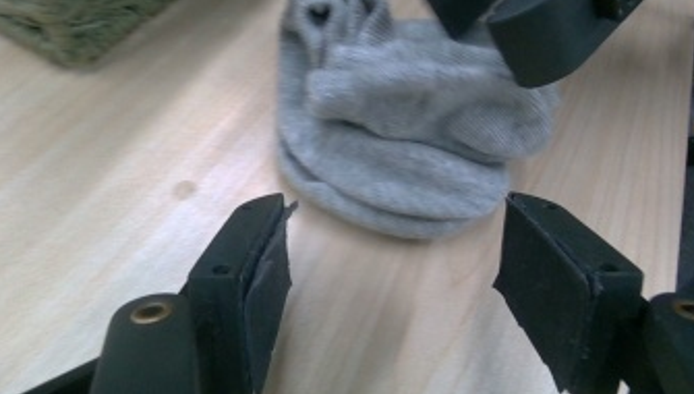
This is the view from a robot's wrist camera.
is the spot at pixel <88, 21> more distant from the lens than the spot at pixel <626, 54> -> no
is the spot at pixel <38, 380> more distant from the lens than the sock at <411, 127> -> no
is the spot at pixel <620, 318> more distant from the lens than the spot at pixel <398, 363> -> no
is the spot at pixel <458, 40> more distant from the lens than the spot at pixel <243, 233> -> yes
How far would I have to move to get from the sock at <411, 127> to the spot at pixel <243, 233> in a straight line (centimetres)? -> 6.2
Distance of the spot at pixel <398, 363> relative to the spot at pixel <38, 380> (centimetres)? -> 8.3
